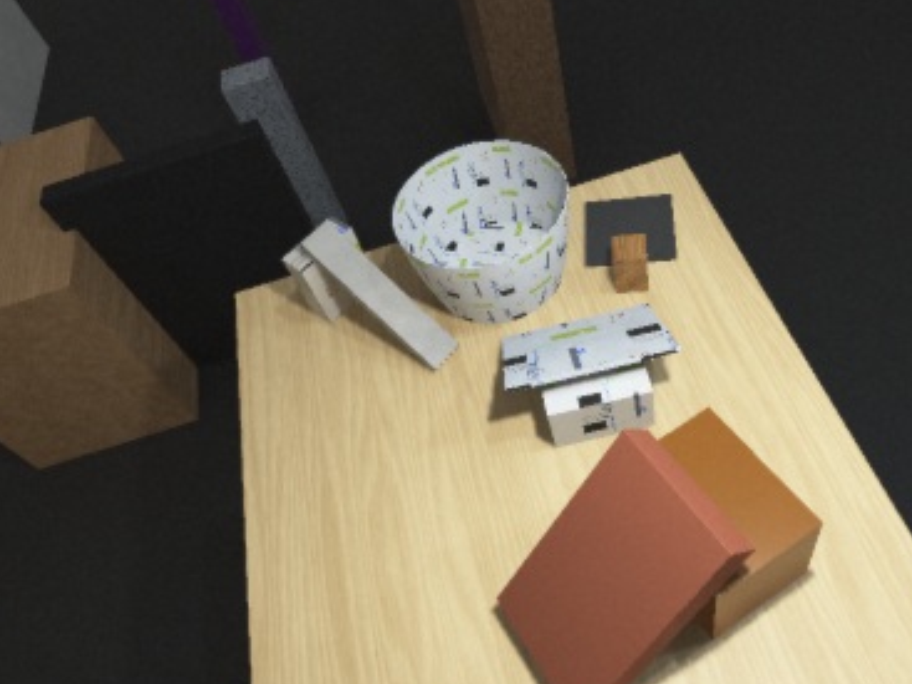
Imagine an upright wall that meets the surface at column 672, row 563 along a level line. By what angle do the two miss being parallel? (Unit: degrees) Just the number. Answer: 47
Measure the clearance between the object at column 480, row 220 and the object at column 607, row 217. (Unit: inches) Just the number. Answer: 1.0
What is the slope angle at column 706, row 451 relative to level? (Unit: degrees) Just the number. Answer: 0
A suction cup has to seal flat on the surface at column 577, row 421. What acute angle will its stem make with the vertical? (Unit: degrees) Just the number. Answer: 89
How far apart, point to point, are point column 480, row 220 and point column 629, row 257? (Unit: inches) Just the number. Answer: 9.0
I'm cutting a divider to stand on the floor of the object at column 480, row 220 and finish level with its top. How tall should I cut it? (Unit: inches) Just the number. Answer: 4.6
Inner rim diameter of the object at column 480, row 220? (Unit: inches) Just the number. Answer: 7.8
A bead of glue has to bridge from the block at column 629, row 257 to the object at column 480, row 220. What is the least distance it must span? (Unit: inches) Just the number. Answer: 2.0
